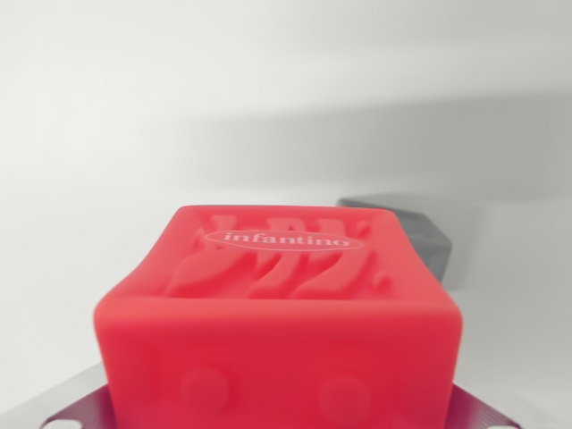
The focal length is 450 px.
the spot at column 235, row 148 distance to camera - 26.8 cm.
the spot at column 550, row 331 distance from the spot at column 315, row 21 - 24.7 cm.
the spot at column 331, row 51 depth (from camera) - 25.2 cm.
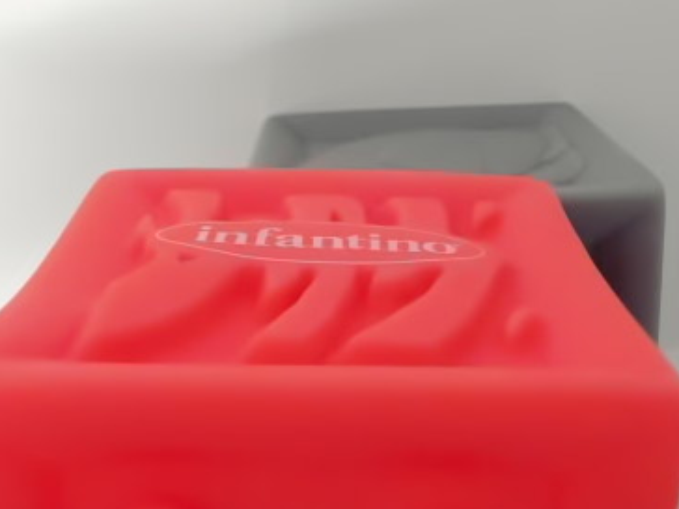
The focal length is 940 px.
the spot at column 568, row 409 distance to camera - 6.9 cm.
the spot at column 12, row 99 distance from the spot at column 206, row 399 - 11.4 cm.
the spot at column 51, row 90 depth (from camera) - 16.4 cm.
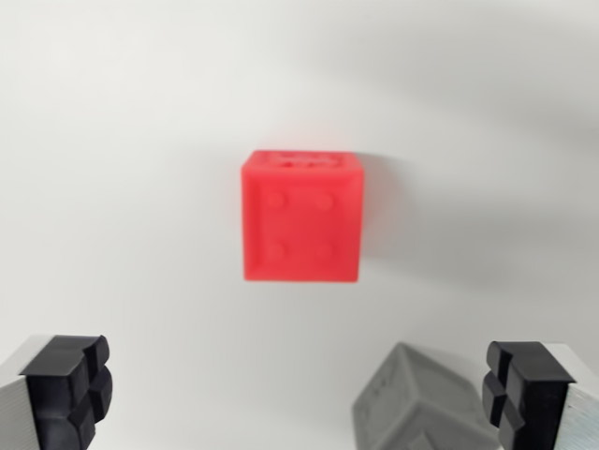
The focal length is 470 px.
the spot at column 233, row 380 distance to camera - 29.7 cm.
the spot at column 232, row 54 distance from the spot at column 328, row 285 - 13.7 cm.
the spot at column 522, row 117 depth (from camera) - 25.1 cm.
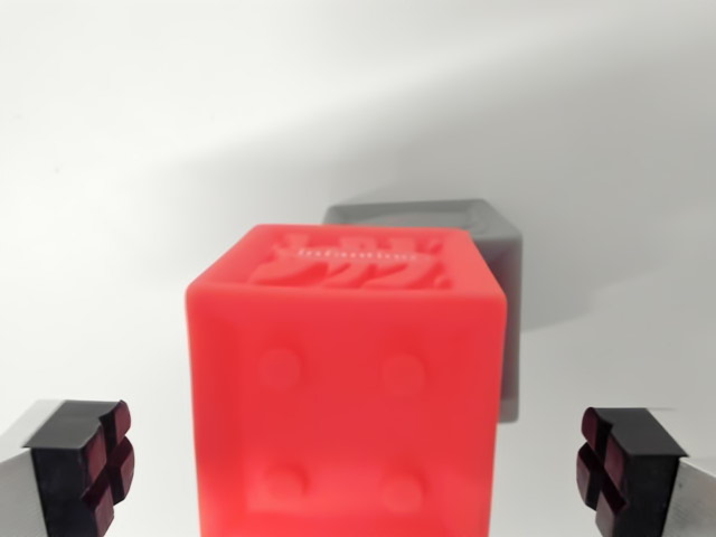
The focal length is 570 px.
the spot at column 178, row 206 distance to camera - 19.5 cm.
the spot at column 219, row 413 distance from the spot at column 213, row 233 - 10.8 cm.
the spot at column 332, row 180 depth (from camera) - 19.3 cm.
